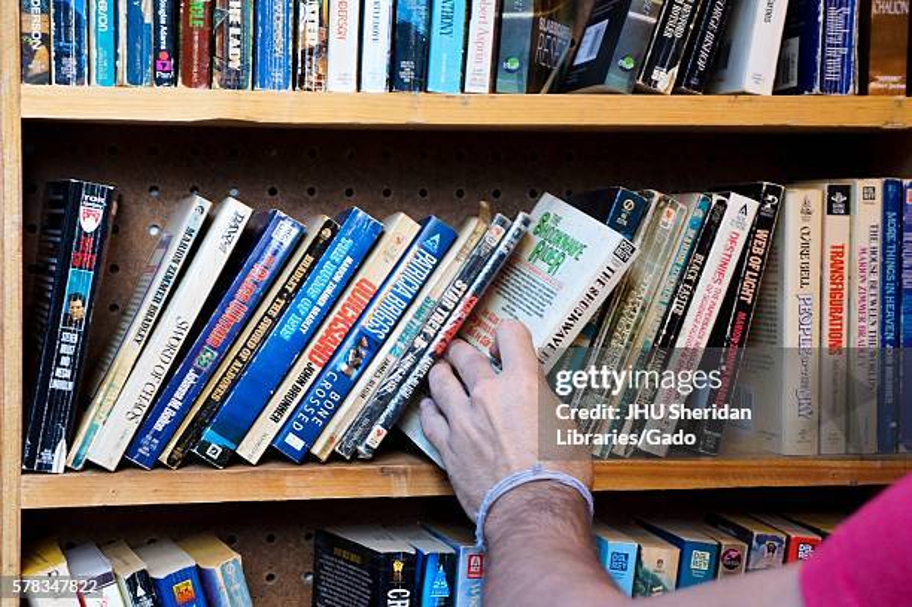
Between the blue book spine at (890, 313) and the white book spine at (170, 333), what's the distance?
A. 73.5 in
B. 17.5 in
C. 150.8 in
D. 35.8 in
B
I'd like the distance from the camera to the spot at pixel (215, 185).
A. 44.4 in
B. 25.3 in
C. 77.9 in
A
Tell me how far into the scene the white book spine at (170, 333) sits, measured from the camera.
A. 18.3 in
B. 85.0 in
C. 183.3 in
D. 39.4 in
D
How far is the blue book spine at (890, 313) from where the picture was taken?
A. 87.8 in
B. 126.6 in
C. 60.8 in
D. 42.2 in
D
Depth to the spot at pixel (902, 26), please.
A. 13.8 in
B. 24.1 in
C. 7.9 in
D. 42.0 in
D
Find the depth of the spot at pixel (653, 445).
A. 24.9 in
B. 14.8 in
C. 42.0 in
C
